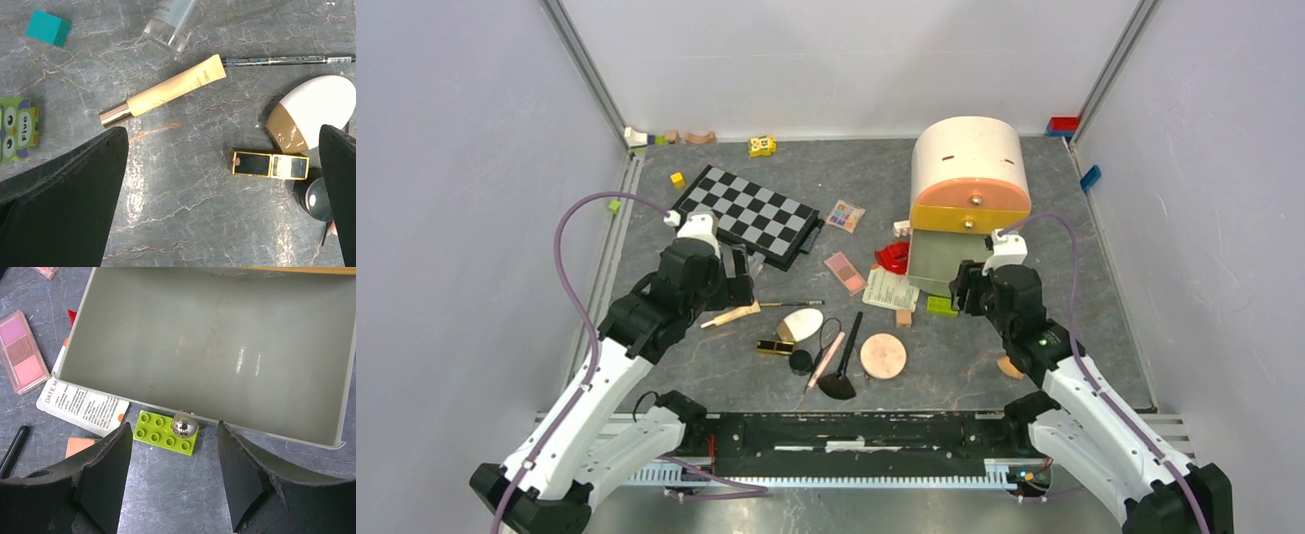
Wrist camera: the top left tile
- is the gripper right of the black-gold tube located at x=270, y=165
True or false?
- false
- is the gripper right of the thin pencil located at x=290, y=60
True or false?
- false
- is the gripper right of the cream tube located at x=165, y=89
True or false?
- true
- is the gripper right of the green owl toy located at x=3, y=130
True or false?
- true
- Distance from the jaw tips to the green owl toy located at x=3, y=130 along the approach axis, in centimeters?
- 5.8 cm
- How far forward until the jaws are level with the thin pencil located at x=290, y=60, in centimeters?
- 15.6 cm
